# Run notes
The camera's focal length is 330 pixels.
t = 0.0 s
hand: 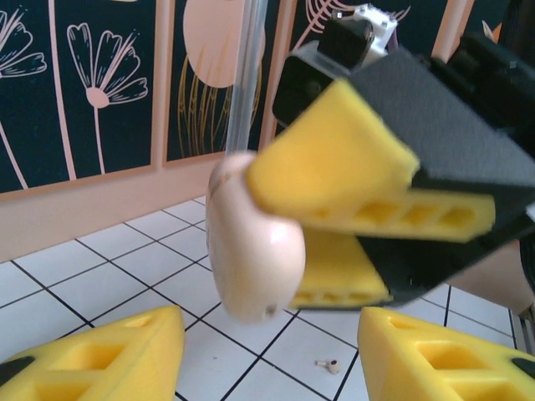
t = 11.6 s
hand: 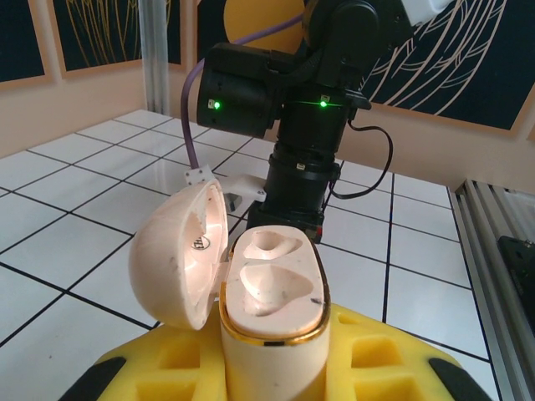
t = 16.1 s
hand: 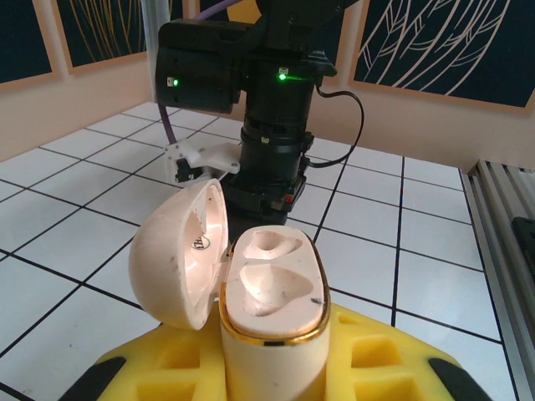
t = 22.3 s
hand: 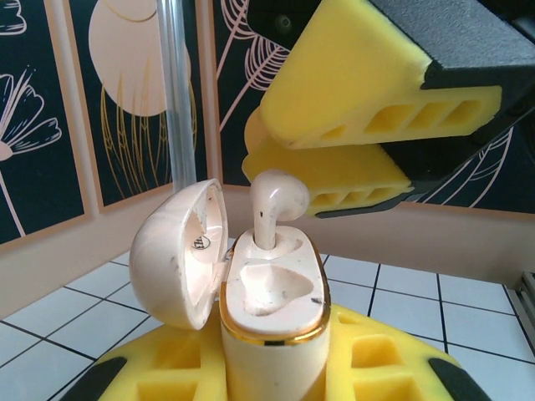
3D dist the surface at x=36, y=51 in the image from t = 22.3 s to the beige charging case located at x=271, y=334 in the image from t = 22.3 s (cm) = 61
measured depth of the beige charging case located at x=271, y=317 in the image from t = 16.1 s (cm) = 6
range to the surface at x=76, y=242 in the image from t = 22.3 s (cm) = 59
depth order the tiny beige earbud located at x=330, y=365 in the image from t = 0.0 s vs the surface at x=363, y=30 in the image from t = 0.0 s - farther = tiny beige earbud located at x=330, y=365 in the image from t = 0.0 s
